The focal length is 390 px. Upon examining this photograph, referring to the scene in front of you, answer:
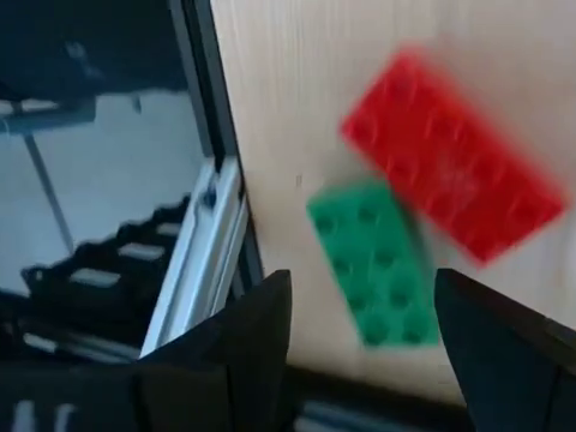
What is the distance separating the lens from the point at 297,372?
7.46 inches

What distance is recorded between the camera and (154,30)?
156 millimetres

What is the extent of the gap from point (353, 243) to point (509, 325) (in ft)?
0.248

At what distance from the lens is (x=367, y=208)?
0.133 metres

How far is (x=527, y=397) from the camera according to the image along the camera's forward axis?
6.1 cm

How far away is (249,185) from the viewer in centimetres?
16.3

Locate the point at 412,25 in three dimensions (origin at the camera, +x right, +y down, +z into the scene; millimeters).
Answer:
(37, -56, 112)

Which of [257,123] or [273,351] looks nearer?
[273,351]

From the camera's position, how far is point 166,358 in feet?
0.204

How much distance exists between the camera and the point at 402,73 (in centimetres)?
11.1

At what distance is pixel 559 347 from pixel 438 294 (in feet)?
0.135

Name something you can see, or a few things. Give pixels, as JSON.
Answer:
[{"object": "red block", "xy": [453, 153]}]

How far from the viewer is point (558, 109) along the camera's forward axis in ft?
0.331

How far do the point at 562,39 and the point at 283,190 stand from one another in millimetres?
101

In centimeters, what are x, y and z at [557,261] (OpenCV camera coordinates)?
(8.3, 1.4, 11.2)

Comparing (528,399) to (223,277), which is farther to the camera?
(223,277)

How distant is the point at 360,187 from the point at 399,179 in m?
0.019

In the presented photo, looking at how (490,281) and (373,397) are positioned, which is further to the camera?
(373,397)
